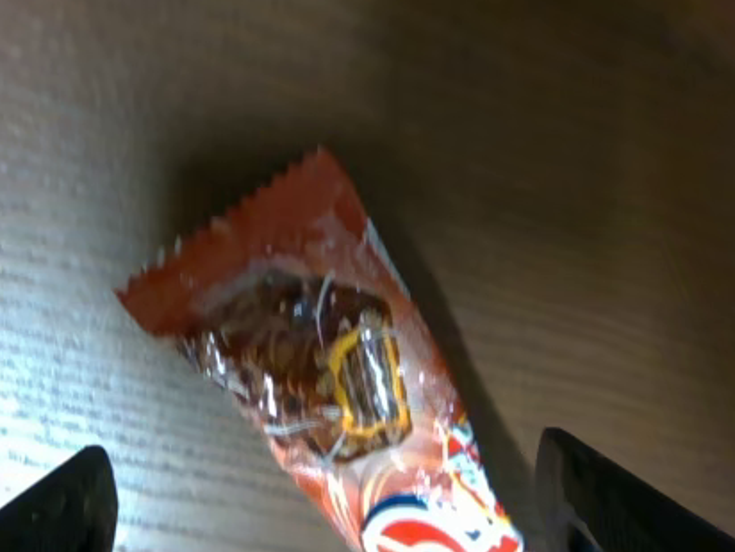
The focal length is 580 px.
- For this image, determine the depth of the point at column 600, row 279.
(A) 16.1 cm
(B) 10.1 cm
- A
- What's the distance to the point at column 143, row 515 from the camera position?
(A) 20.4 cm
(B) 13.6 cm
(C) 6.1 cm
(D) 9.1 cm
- B
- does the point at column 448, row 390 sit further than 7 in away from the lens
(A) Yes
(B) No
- B
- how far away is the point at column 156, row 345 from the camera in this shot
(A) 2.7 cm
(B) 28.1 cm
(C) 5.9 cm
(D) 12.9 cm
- D
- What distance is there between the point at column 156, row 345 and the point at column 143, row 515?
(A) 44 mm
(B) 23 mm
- A
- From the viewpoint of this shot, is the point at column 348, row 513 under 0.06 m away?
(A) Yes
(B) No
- B
